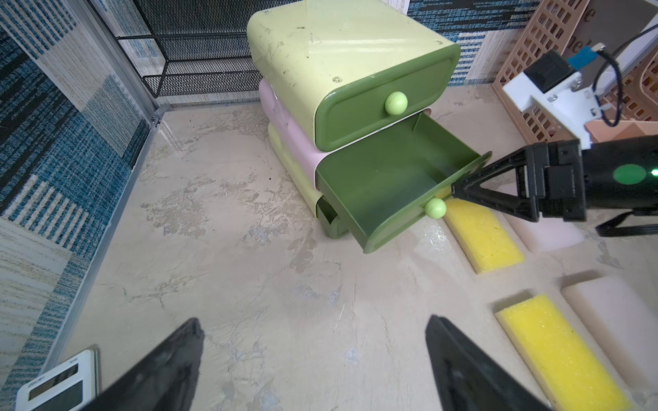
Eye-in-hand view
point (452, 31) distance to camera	531 millimetres
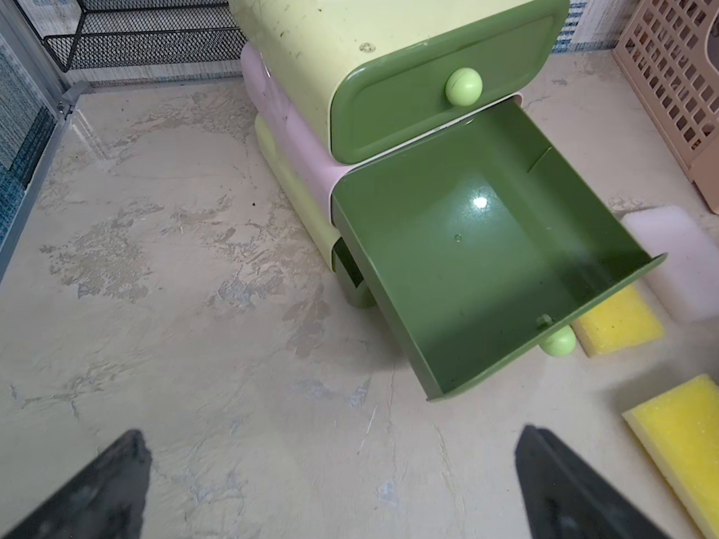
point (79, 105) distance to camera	521 millimetres
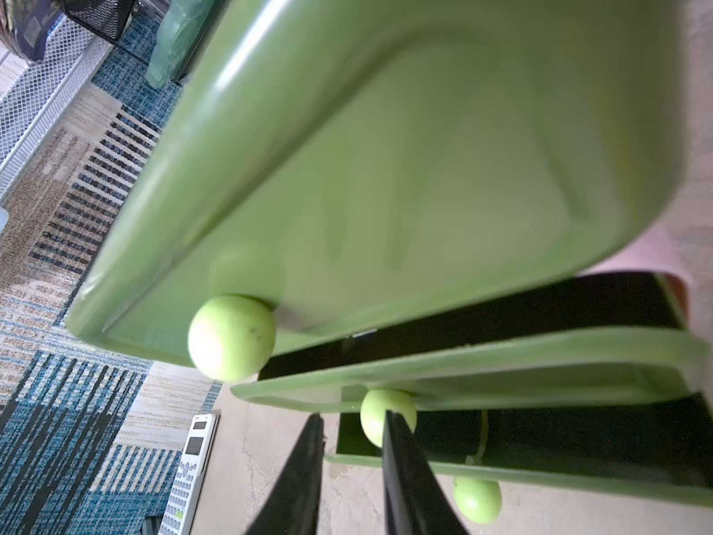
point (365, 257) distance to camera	61 millimetres
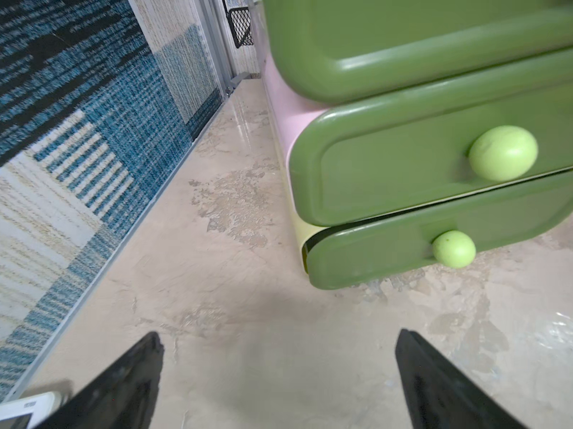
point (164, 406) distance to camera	172 millimetres
